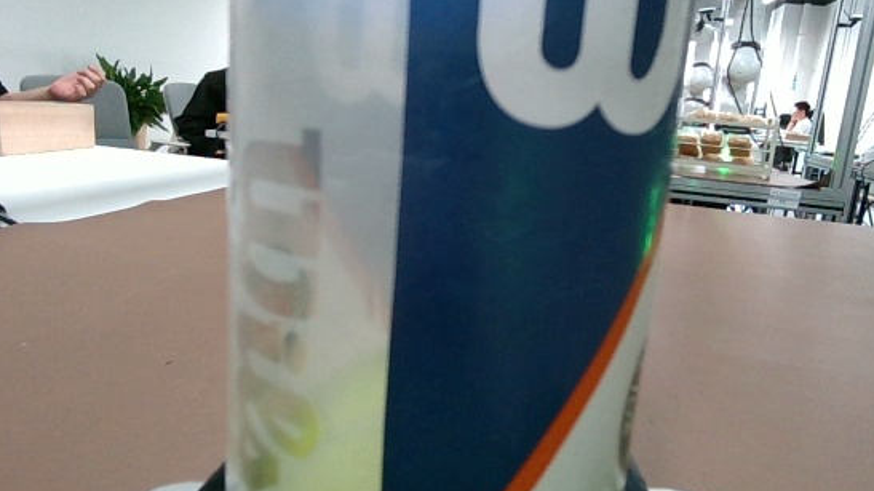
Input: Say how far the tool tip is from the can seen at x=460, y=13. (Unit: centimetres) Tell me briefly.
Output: The straight-line distance between the gripper tips and the can seen at x=460, y=13 is 12.9 cm.
